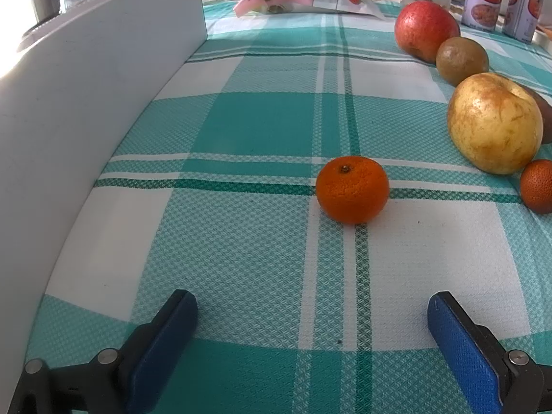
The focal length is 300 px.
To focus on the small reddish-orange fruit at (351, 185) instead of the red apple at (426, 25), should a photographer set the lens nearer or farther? nearer
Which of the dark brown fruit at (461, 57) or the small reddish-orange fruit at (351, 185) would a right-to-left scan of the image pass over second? the small reddish-orange fruit
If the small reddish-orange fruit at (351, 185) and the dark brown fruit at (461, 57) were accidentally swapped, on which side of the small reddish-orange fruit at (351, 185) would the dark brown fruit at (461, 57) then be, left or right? left
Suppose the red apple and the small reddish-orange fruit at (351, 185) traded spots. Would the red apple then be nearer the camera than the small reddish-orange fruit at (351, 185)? yes
